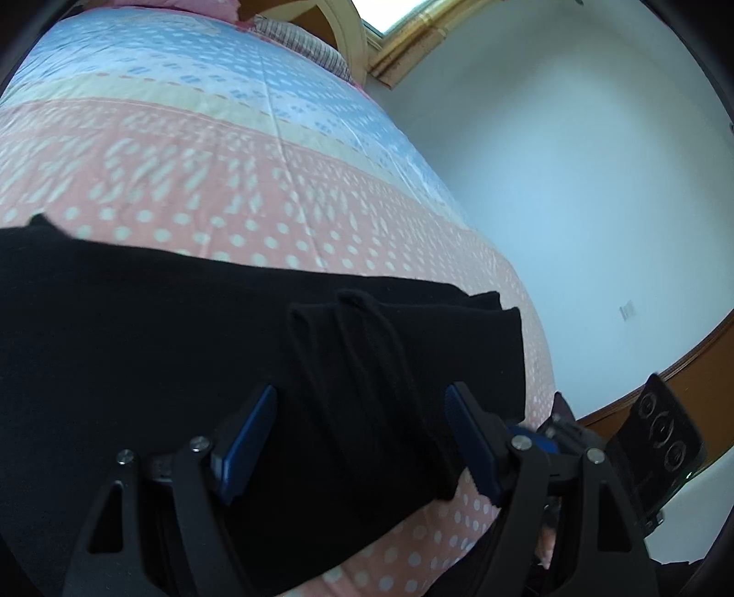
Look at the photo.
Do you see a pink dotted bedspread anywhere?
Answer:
Yes
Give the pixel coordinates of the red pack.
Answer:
Not in the image
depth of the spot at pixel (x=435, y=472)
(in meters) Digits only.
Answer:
0.151
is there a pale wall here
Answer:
Yes
